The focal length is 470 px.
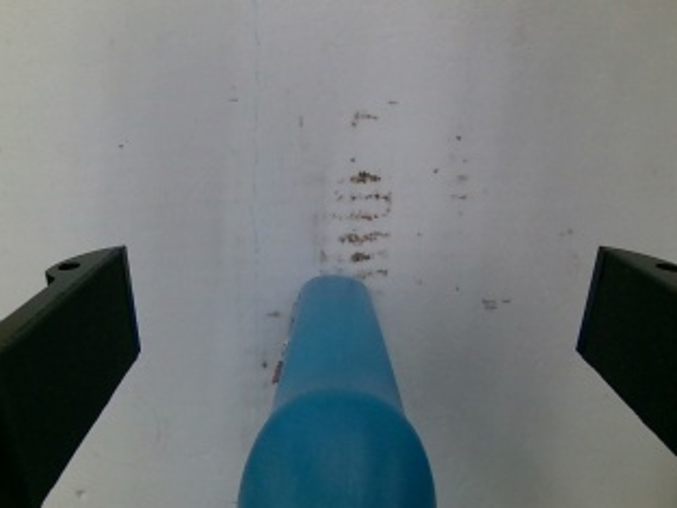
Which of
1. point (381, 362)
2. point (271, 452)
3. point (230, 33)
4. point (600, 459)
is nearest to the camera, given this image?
point (271, 452)

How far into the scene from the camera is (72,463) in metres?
0.286

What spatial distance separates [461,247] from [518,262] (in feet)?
0.112

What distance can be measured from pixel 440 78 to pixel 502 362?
0.558 ft

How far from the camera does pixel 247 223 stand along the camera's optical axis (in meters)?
0.273

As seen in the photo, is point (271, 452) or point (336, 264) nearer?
point (271, 452)

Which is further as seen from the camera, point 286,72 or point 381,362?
point 286,72

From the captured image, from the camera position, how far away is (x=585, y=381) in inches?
11.35

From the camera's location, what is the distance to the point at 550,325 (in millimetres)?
284

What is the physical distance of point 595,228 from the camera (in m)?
0.279

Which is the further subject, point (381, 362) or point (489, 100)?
point (489, 100)

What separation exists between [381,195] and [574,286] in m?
0.126

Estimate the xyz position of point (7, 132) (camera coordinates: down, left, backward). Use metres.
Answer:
(-0.071, 0.195, -0.263)

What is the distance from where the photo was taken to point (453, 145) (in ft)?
0.891

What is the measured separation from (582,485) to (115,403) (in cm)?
29.3

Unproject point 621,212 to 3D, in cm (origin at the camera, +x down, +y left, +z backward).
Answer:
(-2.4, -16.3, -27.8)

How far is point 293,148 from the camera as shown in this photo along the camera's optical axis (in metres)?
0.269

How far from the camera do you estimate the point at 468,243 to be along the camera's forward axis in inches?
10.94

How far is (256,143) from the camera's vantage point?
0.268 meters

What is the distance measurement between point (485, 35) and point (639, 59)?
0.087 m

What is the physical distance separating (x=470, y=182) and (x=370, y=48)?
9.5cm

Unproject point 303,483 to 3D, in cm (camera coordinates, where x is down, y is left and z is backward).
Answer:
(5.4, 0.8, -11.0)

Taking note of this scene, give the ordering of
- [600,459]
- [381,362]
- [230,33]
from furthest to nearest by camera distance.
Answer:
[600,459]
[230,33]
[381,362]
